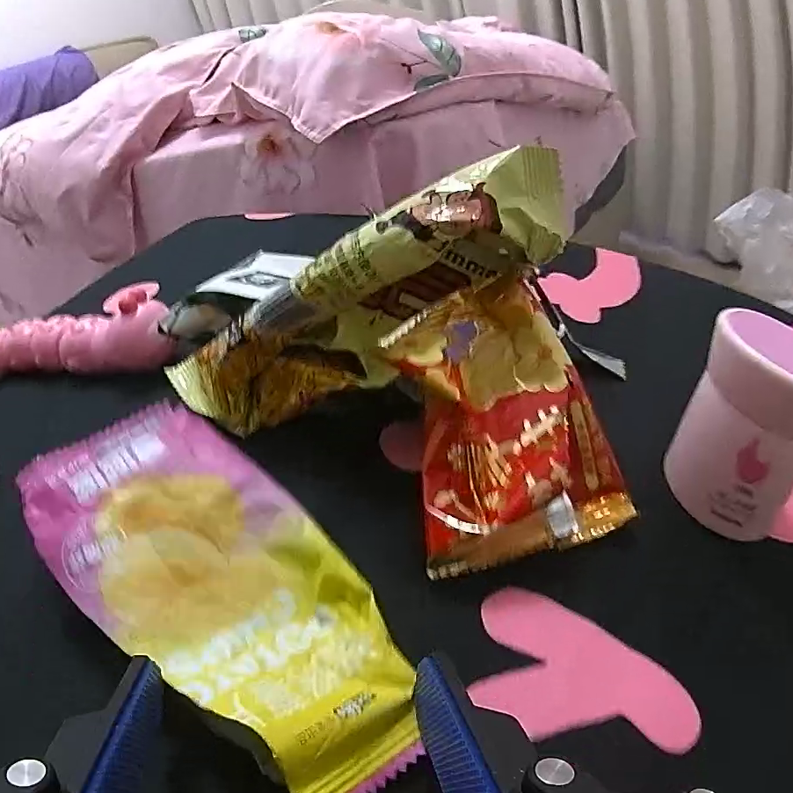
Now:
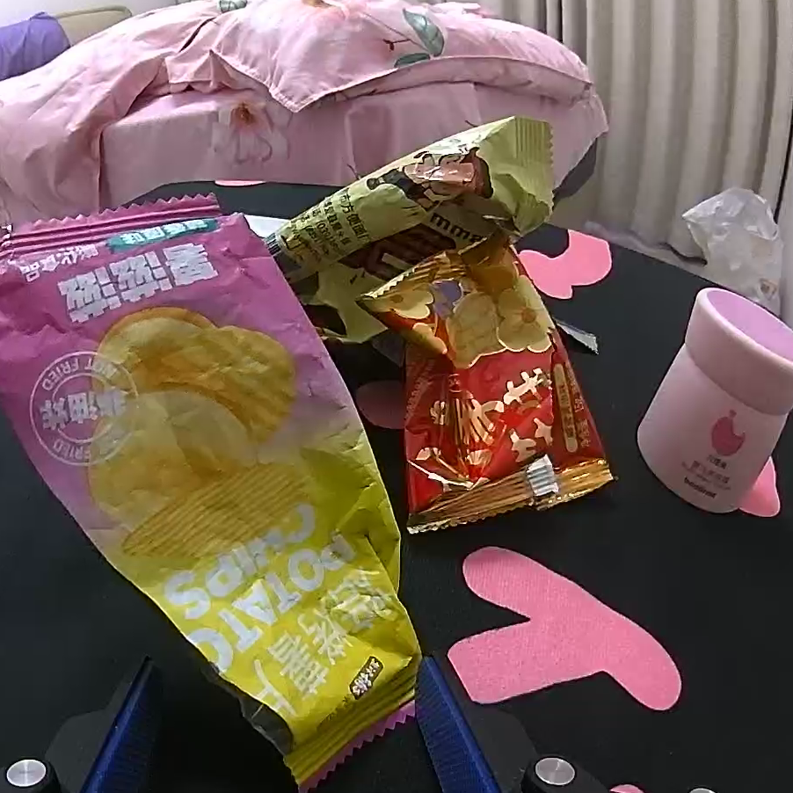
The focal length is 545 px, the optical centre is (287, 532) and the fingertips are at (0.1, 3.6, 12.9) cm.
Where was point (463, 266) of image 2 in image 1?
[479, 305]
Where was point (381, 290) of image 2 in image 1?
[394, 336]
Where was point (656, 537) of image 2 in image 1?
[679, 572]
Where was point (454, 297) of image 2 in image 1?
[471, 337]
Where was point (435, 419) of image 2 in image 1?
[452, 464]
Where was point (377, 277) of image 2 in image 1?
[395, 318]
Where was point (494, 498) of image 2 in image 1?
[512, 541]
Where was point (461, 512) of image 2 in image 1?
[479, 557]
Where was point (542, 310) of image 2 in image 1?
[557, 347]
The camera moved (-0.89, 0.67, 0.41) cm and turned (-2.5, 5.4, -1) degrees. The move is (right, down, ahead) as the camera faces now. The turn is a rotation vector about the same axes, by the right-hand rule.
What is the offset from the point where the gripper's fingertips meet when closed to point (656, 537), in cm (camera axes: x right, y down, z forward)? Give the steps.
Same point in image 1: (679, 572)
Lens distortion: too large to triangulate
Depth by eye ~ 14.8 cm
Right of the camera ~ 12.0 cm
Down from the camera ~ 0.2 cm
Offset = (right, down, depth) - fingertips = (12.0, 0.2, 14.8) - (0.1, 3.6, 12.9) = (11.9, -3.4, 1.9) cm
Between the fingers? no
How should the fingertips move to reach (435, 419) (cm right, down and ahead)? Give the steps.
Same point in image 1: (452, 464)
Lens distortion: small
Corrected for the turn = (452, 464) rotated by (2.5, -5.4, 1) degrees = (399, 444)
Parallax in x = 399 - 435 = -36 px
Pixels from centre = 399 - 287 = 112 px
Depth = (focal length * move right - pixels from centre * move ahead) / parallax = (545 * (-0.89) - 112 * 0.41) / (-36) = (-485.05 - 45.92) / (-36) = -530.97 / (-36) = 14.7 cm
Right of the camera ~ 4.2 cm
Down from the camera ~ -3.2 cm
Offset = (right, down, depth) - fingertips = (4.2, -3.2, 14.7) - (0.1, 3.6, 12.9) = (4.1, -6.8, 1.8) cm
Between the fingers? no
